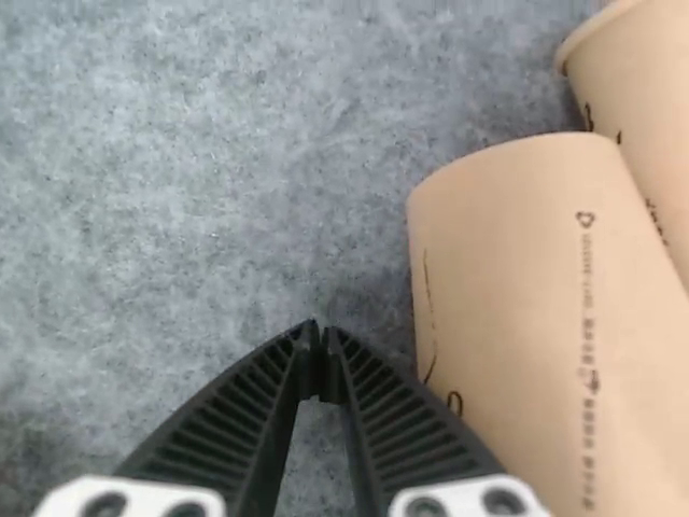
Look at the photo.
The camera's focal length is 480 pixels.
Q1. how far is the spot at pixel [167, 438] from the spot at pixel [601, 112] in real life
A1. About 124 mm

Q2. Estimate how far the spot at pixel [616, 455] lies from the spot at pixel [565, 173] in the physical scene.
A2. About 54 mm

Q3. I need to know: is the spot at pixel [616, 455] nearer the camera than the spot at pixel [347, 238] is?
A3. Yes

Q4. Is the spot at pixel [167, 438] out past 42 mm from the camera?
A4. Yes

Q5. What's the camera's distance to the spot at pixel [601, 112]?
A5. About 125 mm

